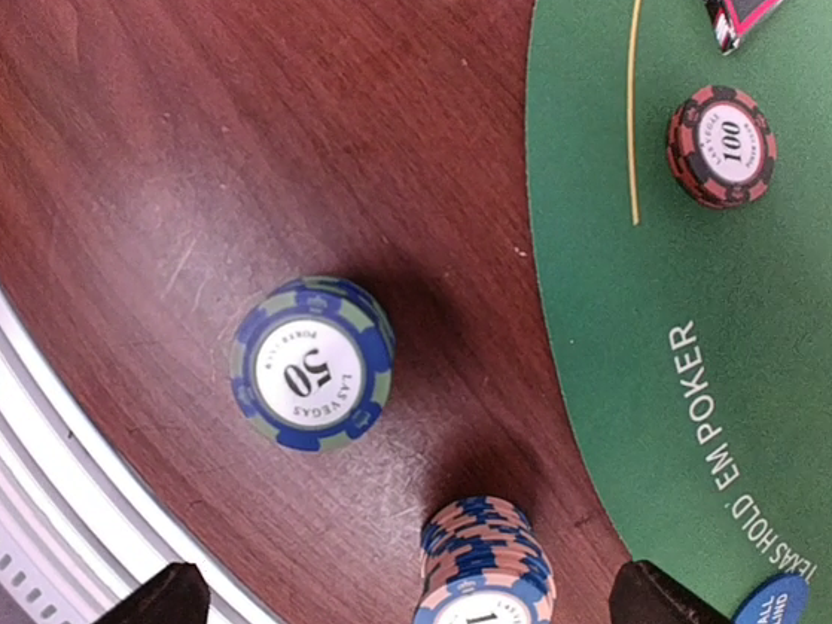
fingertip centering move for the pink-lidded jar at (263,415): Pink-lidded jar not visible.
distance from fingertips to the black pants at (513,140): No black pants visible.
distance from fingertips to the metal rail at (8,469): 19.4 cm.
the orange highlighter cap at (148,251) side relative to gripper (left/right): Not in this picture.
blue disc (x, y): (773,606)
